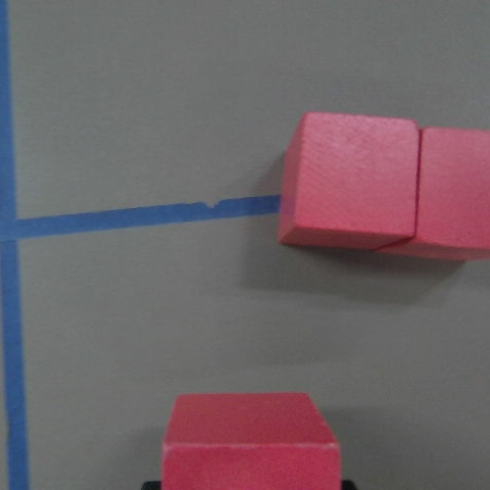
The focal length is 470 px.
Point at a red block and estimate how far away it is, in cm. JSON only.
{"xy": [267, 441], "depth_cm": 14.3}
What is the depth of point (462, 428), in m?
0.24
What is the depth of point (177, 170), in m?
0.26
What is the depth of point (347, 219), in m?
0.20
